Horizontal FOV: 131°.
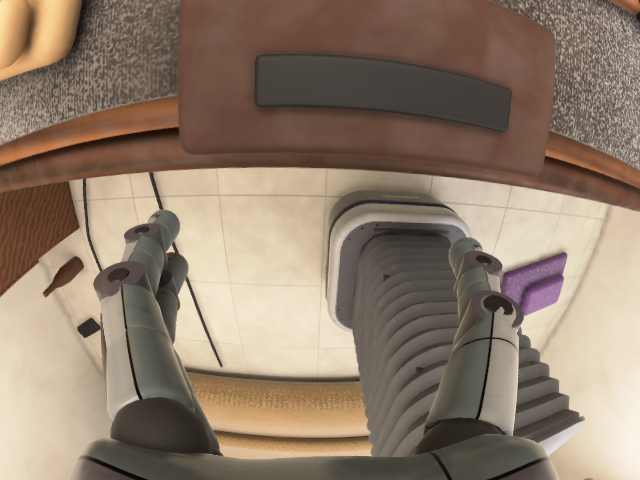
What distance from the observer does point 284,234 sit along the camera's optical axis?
1.07 metres

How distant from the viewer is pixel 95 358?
58.82 inches

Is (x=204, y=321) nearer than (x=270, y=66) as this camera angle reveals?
No

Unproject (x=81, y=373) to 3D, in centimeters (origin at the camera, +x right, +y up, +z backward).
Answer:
(-172.8, -96.7, -134.2)

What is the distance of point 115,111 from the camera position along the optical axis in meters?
0.21

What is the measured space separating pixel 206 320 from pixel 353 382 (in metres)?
0.89

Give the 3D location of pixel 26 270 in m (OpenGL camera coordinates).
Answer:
(-1.181, -0.123, -0.677)

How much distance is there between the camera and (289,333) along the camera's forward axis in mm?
1316

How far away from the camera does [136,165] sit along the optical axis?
0.847 ft

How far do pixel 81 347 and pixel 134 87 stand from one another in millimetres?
2180

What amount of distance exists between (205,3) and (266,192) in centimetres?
87.8

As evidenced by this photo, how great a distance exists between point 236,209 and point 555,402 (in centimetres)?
107.5

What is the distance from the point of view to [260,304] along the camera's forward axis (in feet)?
4.03

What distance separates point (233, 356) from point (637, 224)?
2.40 meters

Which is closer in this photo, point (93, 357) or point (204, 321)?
point (204, 321)

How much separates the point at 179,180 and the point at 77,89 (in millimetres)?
842

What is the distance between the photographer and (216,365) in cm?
144.1

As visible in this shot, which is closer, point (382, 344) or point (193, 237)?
point (382, 344)

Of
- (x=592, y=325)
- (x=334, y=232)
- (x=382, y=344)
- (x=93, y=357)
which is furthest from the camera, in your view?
(x=93, y=357)

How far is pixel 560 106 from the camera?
0.19 metres

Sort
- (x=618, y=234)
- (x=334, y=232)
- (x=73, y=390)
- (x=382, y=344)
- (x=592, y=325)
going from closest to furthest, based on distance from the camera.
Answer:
(x=382, y=344)
(x=334, y=232)
(x=618, y=234)
(x=592, y=325)
(x=73, y=390)

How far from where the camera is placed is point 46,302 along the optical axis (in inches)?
44.18

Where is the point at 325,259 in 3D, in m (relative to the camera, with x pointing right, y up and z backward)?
(0.022, -0.079, -1.129)
